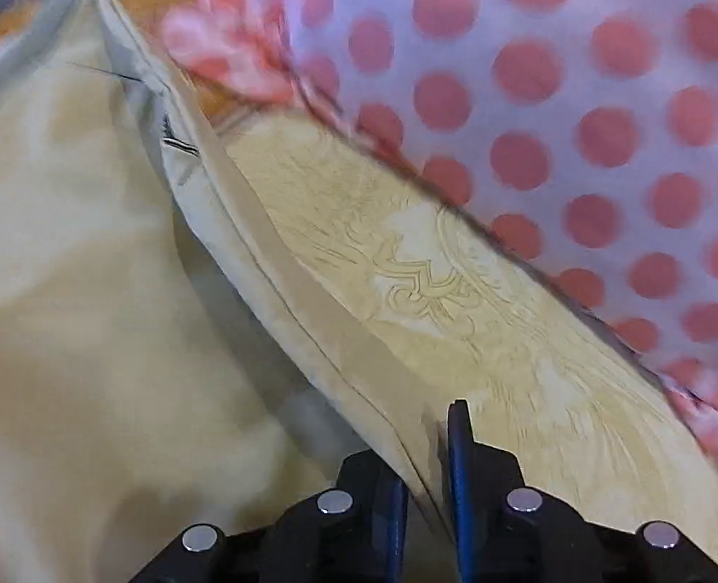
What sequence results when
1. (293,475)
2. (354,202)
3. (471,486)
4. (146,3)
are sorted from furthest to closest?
(146,3) → (354,202) → (293,475) → (471,486)

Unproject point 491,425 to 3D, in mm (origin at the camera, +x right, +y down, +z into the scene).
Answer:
(54, 56, 170)

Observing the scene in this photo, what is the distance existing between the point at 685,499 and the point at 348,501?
0.234 meters

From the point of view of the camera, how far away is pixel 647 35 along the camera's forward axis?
0.431 feet

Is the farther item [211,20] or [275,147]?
[211,20]

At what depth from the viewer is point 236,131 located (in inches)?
7.86

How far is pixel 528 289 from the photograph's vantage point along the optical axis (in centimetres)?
21.6

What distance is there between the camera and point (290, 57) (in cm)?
22.2

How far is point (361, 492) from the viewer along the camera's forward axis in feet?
0.285

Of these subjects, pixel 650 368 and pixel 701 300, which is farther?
pixel 650 368

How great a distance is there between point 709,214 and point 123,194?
0.834 feet

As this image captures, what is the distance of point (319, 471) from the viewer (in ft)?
0.434

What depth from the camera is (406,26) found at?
173 millimetres

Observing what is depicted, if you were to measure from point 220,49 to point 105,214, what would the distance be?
13.6 centimetres

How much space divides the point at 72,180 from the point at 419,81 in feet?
0.513

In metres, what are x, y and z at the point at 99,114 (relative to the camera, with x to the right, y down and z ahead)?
(-0.119, -0.078, 0.161)

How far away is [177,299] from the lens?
0.141m
